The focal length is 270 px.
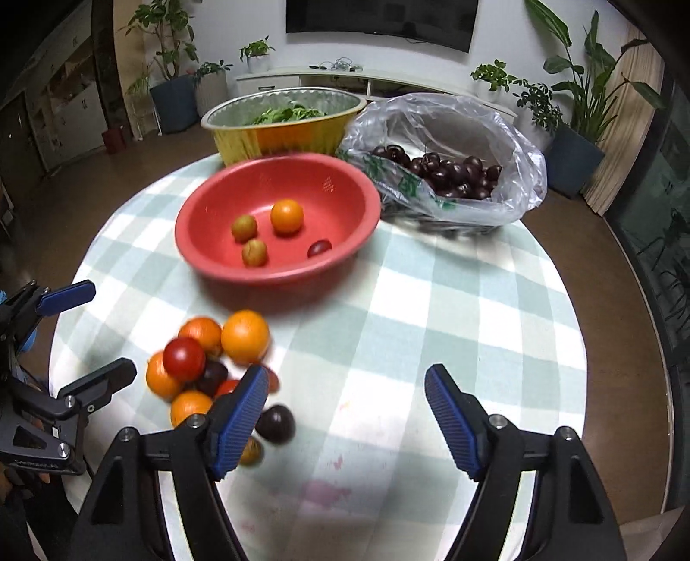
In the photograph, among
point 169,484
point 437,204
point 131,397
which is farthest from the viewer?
point 437,204

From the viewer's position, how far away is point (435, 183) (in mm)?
312

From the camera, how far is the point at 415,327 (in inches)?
8.84

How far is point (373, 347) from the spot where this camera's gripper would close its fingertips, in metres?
0.085

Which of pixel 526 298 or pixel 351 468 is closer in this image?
pixel 351 468

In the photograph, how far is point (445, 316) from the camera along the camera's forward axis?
233 mm

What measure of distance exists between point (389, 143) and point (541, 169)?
224mm

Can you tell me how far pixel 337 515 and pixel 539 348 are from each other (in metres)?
0.241

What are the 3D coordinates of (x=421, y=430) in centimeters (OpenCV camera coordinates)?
(5.7, 9.8, 17.6)

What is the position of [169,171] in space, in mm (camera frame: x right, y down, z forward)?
(-1135, -826, 1278)

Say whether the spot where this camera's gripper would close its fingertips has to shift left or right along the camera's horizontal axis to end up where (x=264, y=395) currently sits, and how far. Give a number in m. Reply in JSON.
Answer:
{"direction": "left", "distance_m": 0.038}

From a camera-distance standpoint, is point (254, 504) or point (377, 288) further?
point (377, 288)

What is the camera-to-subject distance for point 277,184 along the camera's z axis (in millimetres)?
291

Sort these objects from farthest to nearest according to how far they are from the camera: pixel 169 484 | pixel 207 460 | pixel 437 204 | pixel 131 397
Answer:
pixel 437 204, pixel 131 397, pixel 169 484, pixel 207 460

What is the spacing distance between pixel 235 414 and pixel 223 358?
131 mm

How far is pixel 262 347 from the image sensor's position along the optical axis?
0.185 m

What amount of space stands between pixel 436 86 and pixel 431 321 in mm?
1845

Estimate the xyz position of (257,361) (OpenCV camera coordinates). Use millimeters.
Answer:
(-67, 47, 188)

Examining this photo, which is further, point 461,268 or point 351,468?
point 461,268

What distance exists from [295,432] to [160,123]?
2.784 meters

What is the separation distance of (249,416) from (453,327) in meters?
0.192

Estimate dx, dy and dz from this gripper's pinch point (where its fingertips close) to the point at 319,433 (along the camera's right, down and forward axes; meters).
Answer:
(-0.020, 0.059, 0.042)

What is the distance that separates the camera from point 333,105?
1.225 ft

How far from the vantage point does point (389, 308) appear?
0.766 feet

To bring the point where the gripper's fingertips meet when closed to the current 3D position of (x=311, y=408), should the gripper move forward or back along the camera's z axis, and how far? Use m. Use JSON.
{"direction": "forward", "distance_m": 0.052}

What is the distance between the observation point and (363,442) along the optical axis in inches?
6.68

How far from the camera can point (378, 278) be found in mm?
252
